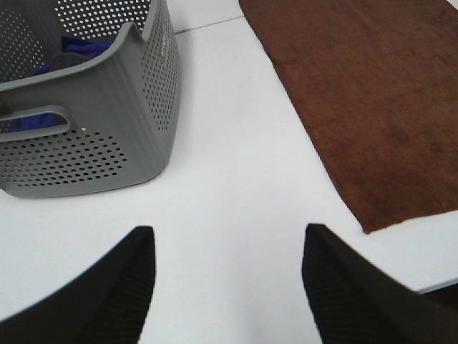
1. Are my fingertips within 15 centimeters of the basket at 94,122?
A. Yes
B. No
B
